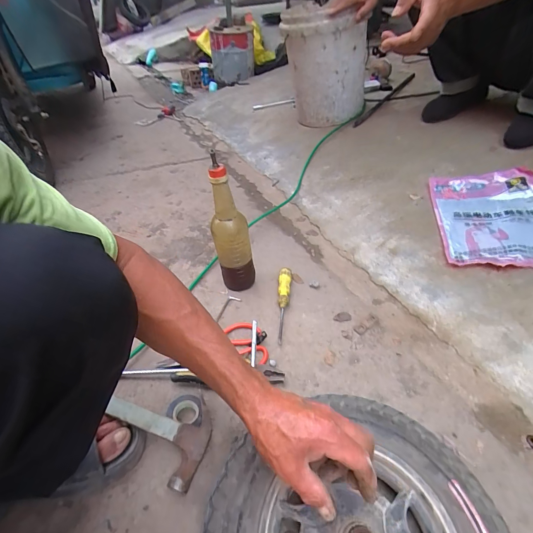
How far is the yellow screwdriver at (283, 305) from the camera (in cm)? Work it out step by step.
Edges: (288, 268), (277, 342)
Physical size parallel to the image plane ≈ 16.0 cm
Size in pixels = √((288 - 277)² + (342 - 268)²) = 75 px
Focal length ≈ 310 px
Distance from the camera = focal length × physical size / size in pixels = 310 × 16.0 / 75 = 66.1 cm
